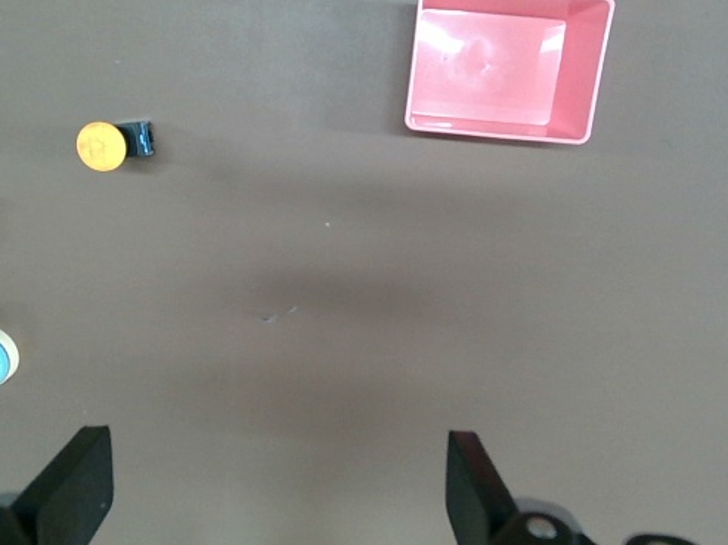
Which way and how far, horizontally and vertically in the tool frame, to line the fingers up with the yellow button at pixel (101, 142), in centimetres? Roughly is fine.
16 cm to the left, then 10 cm up

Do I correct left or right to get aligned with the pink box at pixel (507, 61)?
Right

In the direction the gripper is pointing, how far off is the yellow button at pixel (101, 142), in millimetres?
299 mm

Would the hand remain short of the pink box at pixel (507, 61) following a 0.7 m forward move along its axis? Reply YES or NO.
NO

